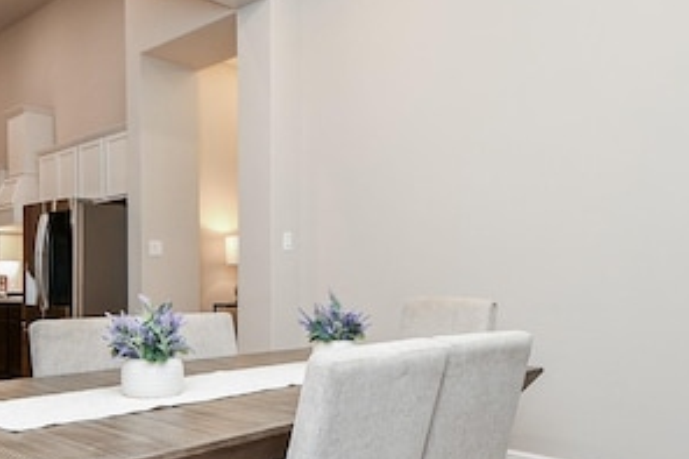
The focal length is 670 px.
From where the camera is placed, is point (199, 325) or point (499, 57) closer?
point (199, 325)

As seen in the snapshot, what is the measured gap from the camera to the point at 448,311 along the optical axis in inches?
112

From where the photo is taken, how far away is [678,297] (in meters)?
3.11

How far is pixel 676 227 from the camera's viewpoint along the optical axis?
3132 mm

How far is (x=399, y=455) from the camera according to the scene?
4.87 feet

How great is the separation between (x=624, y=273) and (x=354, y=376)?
232 cm

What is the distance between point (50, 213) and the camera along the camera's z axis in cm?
561

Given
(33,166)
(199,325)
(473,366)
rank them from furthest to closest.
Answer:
(33,166), (199,325), (473,366)

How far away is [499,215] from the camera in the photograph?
3.62 meters

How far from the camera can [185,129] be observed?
5472 mm

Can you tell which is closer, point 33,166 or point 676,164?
point 676,164

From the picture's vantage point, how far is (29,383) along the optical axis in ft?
6.13

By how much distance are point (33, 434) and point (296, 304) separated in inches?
122

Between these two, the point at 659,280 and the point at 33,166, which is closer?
the point at 659,280

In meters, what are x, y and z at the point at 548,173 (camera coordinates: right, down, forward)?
(0.96, -0.26, 3.48)

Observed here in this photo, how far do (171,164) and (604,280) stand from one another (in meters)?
3.40

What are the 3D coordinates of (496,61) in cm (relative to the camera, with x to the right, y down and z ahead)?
(75, -85, 367)

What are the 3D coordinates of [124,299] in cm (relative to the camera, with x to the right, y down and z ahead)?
(-195, 62, 561)

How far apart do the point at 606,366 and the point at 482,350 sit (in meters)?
1.87

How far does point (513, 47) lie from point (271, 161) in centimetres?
154

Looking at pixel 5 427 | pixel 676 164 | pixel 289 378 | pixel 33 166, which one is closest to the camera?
pixel 5 427

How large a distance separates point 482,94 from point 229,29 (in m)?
2.03

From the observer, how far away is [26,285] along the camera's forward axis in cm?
558
